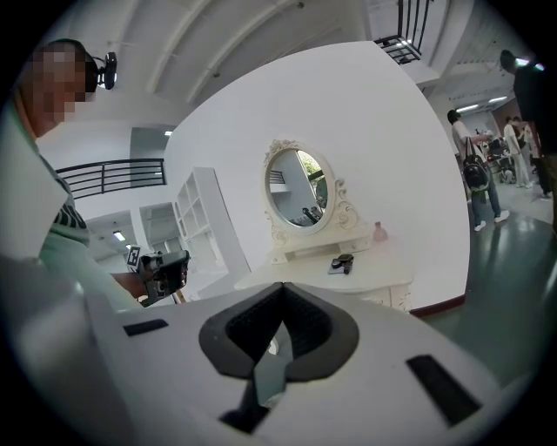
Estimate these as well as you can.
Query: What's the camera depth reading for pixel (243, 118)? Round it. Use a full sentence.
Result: The estimated depth of pixel (243, 118) from the camera is 1.0 metres.
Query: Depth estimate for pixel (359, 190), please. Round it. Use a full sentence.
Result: Relative to the camera, pixel (359, 190) sits at a depth of 0.7 metres.
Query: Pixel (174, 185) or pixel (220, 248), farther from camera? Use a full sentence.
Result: Ranking pixel (174, 185) and pixel (220, 248) by depth, the farther comes out as pixel (174, 185).
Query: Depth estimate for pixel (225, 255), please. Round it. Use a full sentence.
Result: Judging by eye, pixel (225, 255) is 1.2 metres from the camera.
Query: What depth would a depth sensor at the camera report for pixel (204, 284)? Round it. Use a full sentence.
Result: Judging by eye, pixel (204, 284) is 1.1 metres from the camera.
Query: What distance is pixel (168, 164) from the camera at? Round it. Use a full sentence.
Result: In camera coordinates, pixel (168, 164) has a depth of 2.4 metres.
